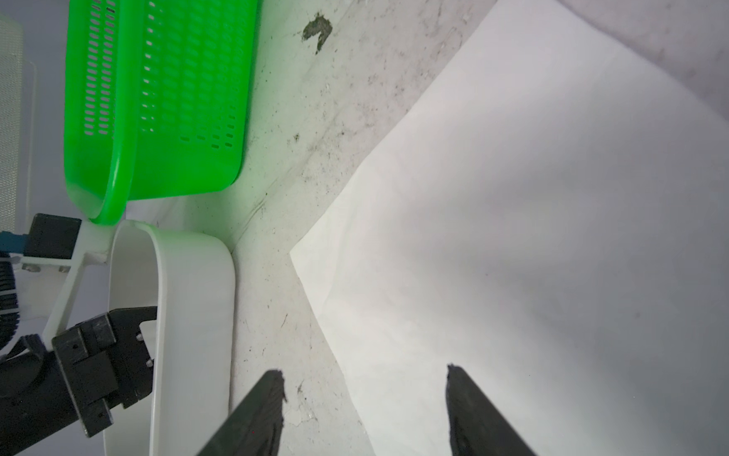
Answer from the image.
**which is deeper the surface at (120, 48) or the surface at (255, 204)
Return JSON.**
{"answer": "surface at (255, 204)"}

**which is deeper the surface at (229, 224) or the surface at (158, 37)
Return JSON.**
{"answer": "surface at (229, 224)"}

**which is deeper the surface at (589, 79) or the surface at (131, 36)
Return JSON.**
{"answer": "surface at (131, 36)"}

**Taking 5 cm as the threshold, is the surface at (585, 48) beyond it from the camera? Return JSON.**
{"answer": true}

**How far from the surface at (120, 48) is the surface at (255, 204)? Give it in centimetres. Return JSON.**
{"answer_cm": 12.5}

